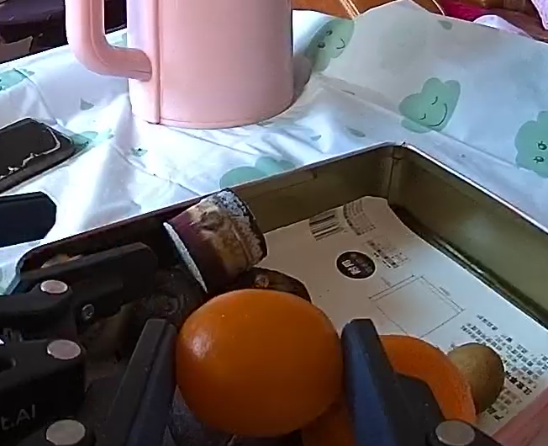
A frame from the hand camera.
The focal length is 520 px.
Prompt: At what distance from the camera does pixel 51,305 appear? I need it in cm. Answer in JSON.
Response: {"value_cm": 11.3}

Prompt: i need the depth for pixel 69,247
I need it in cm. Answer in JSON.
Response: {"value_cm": 18.8}

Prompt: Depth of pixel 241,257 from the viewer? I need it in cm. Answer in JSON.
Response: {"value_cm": 19.6}

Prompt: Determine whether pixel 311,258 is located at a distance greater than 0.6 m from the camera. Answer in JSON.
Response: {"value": false}

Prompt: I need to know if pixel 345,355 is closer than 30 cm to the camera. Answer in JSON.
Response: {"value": true}

